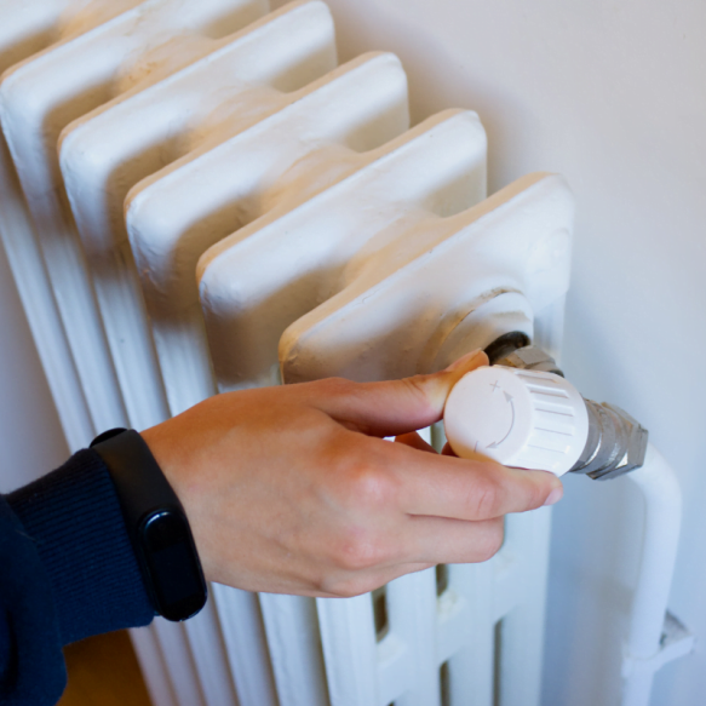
Input: Can you tell how far the thermostatic radiator valve near <540, 420> is from the camera?
Output: 46.2 cm.
Input: the depth at the black wristband near <154, 526>?
Output: 49.2 cm.
Input: Is the breadth of the thermostatic radiator valve near <540, 420> smaller than 2.2 cm? Answer yes or no.
Output: No.
